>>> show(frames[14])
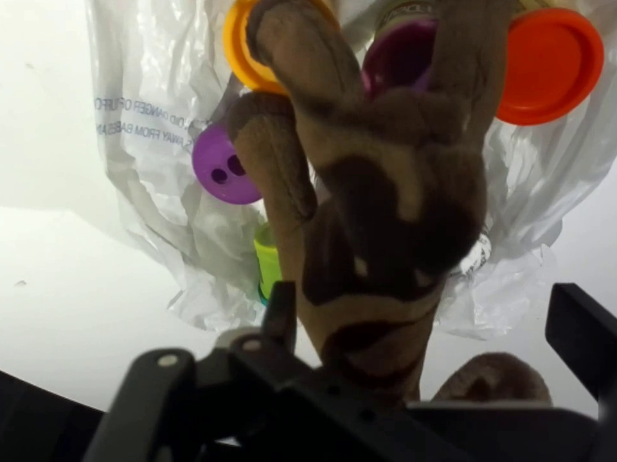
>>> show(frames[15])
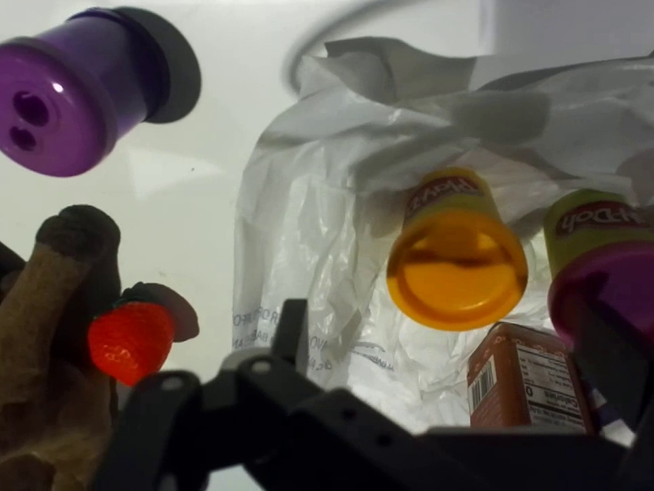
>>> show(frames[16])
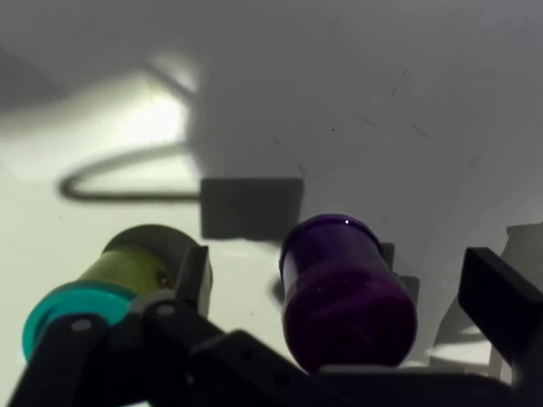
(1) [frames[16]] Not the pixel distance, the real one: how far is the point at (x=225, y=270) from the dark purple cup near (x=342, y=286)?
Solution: 2.9 in
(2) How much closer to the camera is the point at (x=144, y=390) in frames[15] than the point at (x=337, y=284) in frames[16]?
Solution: 1.9 in
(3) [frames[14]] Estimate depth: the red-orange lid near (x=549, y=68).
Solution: 7.7 in
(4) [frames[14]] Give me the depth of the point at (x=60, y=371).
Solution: 22.3 in
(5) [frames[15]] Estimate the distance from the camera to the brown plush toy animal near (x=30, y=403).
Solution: 10.2 in
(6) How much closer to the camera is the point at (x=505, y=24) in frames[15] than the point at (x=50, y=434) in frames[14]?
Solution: 44.9 in
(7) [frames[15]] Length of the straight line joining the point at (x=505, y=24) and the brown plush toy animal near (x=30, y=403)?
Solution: 11.0 in
